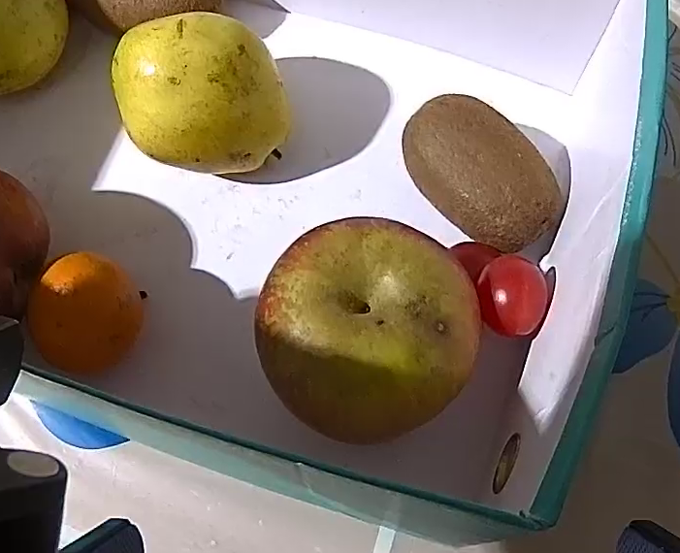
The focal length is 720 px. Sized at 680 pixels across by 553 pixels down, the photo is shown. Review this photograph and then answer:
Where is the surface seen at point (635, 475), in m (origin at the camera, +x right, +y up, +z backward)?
(0.110, -0.073, -0.246)

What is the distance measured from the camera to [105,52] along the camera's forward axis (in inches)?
12.40

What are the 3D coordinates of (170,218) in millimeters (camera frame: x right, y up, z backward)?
(-67, 24, -283)

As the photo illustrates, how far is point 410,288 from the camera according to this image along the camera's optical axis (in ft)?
0.699

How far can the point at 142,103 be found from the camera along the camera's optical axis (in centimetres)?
25.0

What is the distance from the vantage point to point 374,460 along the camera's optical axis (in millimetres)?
243

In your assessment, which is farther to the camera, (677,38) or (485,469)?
(677,38)

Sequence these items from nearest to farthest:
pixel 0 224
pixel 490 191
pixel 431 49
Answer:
1. pixel 0 224
2. pixel 490 191
3. pixel 431 49

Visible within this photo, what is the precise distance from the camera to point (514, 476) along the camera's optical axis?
190mm

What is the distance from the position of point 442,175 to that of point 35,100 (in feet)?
0.617

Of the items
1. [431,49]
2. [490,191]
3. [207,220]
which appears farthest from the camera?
[431,49]

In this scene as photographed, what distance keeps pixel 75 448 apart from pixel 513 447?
0.512ft

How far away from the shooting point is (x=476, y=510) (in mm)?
138

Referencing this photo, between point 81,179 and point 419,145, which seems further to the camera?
point 81,179

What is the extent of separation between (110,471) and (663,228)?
0.241 metres

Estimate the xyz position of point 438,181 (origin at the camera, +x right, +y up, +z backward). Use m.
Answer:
(0.036, 0.035, -0.263)

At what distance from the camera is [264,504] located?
24.3 centimetres

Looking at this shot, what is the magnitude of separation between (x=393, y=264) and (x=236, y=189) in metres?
0.098

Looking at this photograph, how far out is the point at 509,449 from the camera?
0.705ft

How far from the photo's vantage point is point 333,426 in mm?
217

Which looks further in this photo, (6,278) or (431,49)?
(431,49)

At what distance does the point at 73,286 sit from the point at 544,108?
20.8 centimetres

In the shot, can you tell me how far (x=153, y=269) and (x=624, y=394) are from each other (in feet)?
0.613
